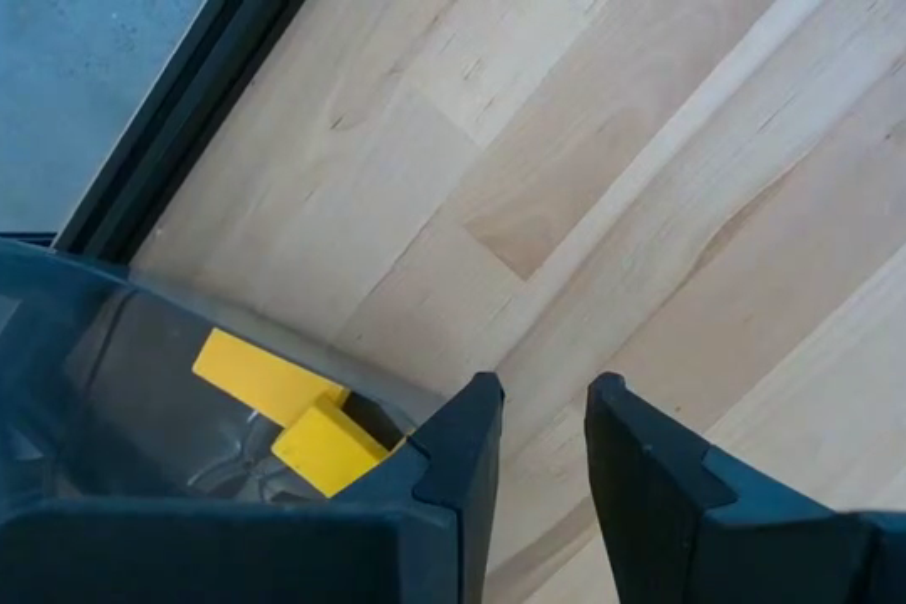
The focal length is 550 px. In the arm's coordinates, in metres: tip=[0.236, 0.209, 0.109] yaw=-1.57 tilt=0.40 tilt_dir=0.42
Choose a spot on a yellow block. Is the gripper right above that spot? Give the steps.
Yellow block: pixel (272, 385)
Spot straight below the gripper: (564, 358)
Error right in the image ≈ -0.116 m
Error up in the image ≈ -0.010 m
Image right, in the arm's axes = (cos(yaw), sin(yaw)) = (cos(-1.57), sin(-1.57)) = (0.001, -1.000)
Image up, in the arm's axes = (-sin(yaw), cos(yaw)) = (1.000, 0.001)
Move = error right × image right + error up × image up = -0.116 × (0.001, -1.000) + (-0.010) × (1.000, 0.001) = (-0.010, 0.116) m
New position = tip + move = (0.236, 0.209) + (-0.010, 0.116) = (0.226, 0.325) m
Distance to move = √((-0.010)² + 0.116²) = 0.116 m
Lined up (within 0.02 m)? 0.116 ≥ 0.02, so no
